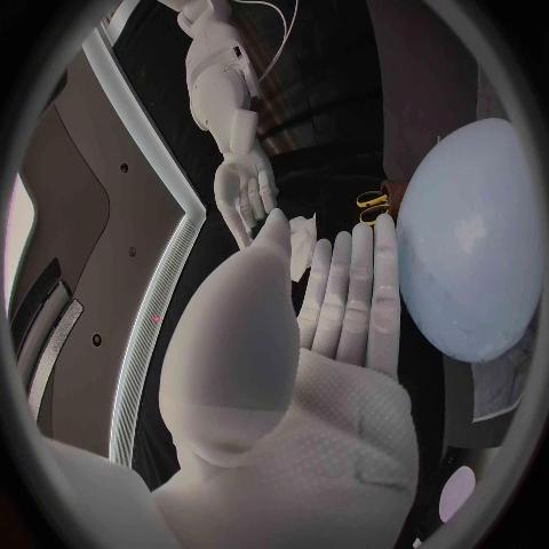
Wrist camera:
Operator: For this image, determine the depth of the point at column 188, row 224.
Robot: Approximately 51.4 inches
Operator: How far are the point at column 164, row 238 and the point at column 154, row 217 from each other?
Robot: Approximately 6.4 inches
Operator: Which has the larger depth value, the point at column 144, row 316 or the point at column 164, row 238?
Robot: The point at column 164, row 238
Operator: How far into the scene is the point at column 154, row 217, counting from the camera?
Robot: Approximately 40.3 inches
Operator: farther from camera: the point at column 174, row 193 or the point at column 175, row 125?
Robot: The point at column 174, row 193
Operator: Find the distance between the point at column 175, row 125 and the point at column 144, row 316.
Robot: Approximately 49.4 inches
